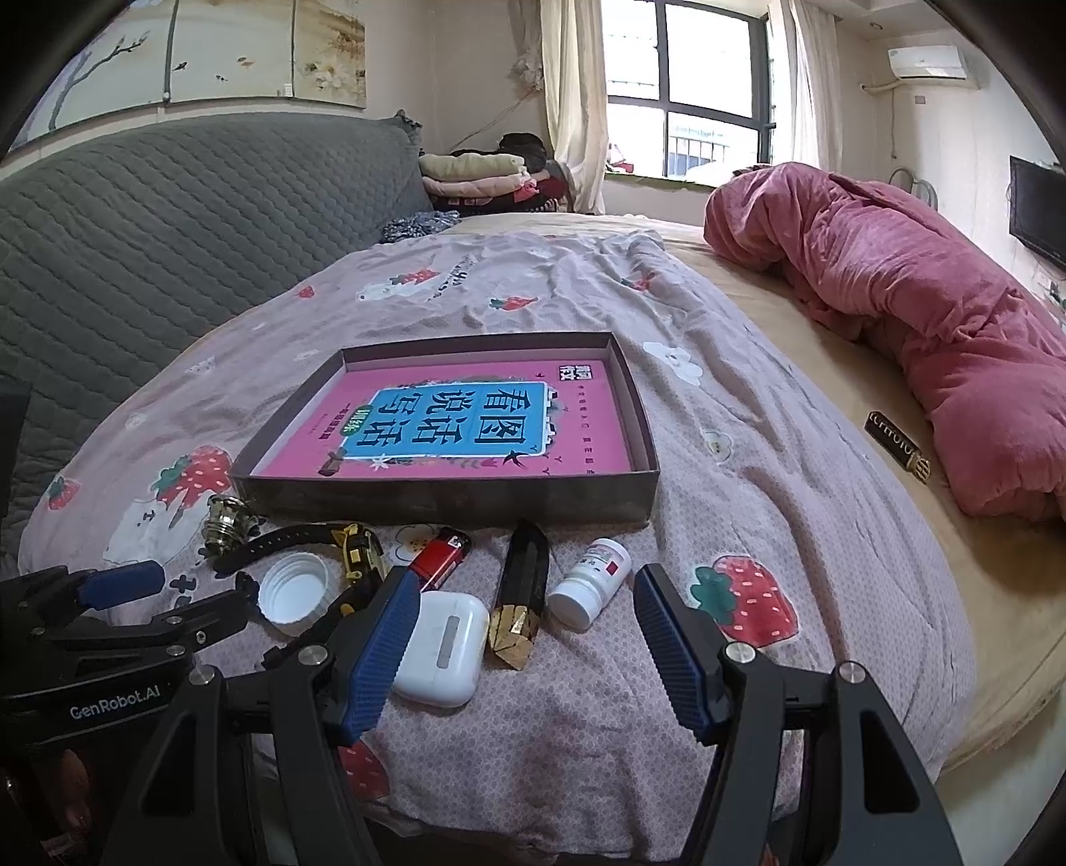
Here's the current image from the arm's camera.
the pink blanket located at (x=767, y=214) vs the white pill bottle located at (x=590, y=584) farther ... pink blanket
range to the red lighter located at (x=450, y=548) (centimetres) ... 23
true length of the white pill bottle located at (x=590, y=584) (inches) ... 2
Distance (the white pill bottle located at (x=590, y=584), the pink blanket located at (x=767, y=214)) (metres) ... 0.86
